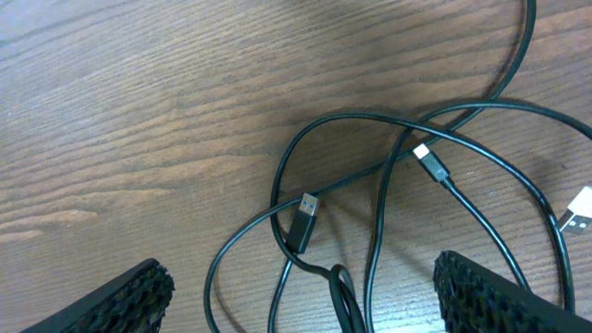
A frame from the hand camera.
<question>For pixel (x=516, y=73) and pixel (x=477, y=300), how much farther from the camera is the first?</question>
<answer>0.122 m.</answer>
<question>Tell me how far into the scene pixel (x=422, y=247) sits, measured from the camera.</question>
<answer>0.189 m.</answer>
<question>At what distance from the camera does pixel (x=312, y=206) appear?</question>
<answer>0.198 m.</answer>
